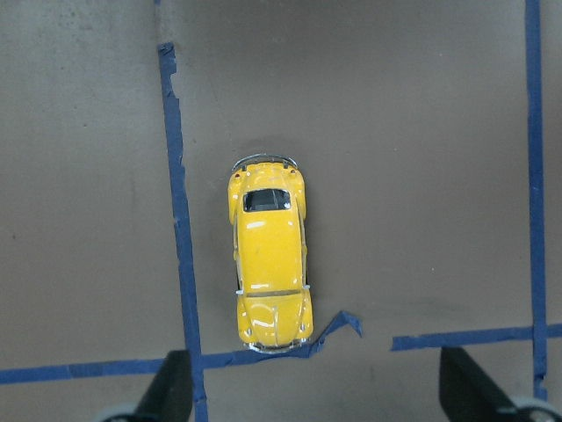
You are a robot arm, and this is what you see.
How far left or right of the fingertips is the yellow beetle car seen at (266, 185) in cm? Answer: 2.2 centimeters left
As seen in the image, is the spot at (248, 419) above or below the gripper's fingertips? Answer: below
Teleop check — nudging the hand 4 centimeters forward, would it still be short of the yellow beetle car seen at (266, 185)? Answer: yes
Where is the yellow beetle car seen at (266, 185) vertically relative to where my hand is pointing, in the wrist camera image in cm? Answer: 6.6 centimeters up
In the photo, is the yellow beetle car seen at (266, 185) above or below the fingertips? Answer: above
